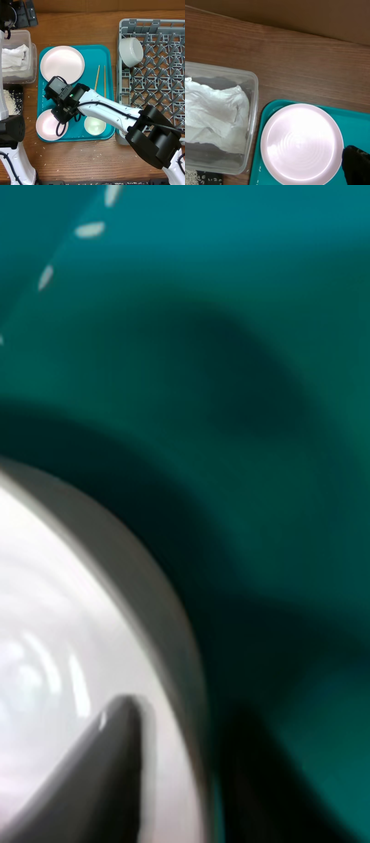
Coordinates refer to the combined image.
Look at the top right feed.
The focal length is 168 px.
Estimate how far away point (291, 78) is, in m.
0.427
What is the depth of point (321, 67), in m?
0.434
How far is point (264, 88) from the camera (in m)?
0.420
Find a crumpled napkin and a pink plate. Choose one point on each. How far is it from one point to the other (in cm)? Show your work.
Crumpled napkin: at (209, 113), depth ≈ 34.4 cm
Pink plate: at (301, 144), depth ≈ 39.3 cm
Gap across the image ≈ 21.4 cm
Depth gap = 39.3 − 34.4 = 4.9 cm
Distance = √(gap across the image² + depth gap²) = √(21.4² + 4.9²) = 22.0 cm
